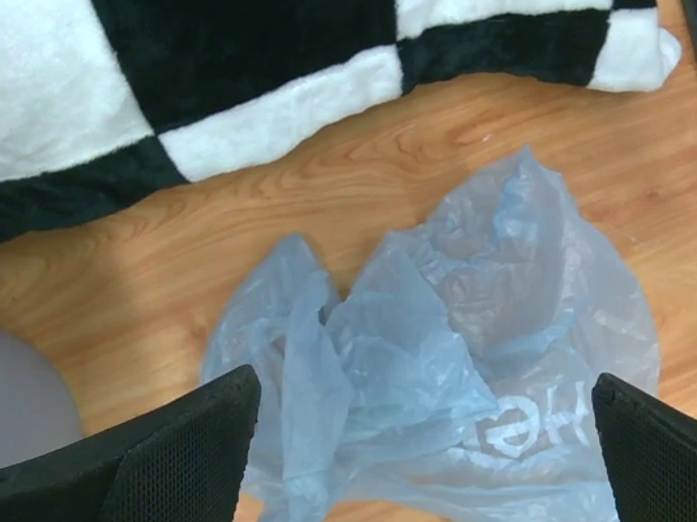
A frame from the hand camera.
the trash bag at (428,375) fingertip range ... 6.5 inches.
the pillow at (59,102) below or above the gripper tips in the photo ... Above.
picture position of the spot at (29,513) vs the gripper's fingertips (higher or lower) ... Lower.
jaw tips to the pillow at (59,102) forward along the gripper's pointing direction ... 6.5 inches.
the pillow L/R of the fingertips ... Left.
